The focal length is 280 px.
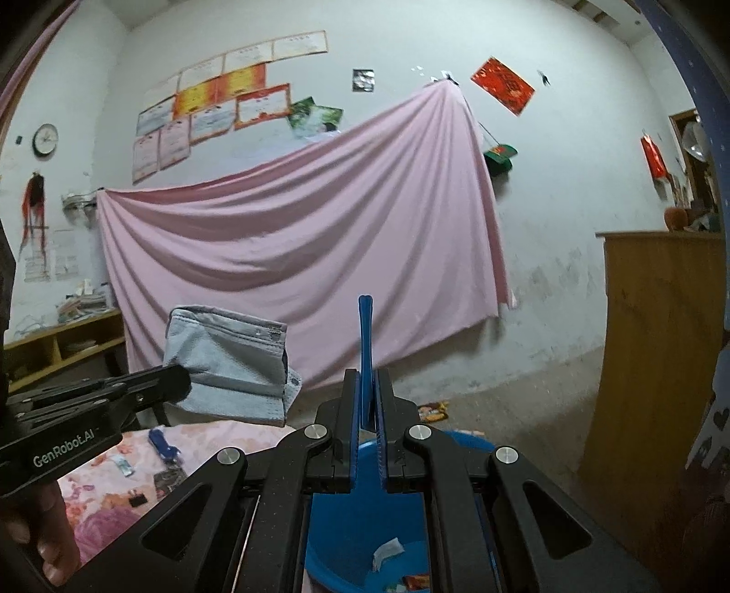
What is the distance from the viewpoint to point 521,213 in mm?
1115

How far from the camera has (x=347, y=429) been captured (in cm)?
8.3

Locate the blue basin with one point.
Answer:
[351,548]

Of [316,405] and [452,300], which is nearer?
[452,300]

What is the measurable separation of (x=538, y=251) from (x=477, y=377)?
677 mm

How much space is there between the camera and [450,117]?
3.247 feet

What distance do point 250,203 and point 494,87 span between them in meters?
1.359

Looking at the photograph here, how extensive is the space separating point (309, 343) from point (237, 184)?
713 millimetres

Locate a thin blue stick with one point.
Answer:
(365, 333)

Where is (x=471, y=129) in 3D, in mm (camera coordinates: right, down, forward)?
(480, -767, 989)

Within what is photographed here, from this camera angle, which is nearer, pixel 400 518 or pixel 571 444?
pixel 400 518

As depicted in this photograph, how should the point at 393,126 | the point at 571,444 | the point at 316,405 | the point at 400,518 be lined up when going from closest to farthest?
the point at 400,518 → the point at 571,444 → the point at 393,126 → the point at 316,405

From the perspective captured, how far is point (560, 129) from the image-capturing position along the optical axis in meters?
1.055

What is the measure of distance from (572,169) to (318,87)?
1389 millimetres

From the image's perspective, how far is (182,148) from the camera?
997mm

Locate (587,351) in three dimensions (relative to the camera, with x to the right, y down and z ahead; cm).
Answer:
(132.0, 27.4, 123.8)

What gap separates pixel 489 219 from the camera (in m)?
1.027

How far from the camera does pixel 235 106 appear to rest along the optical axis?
98.7cm

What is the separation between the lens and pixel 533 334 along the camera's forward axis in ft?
3.938
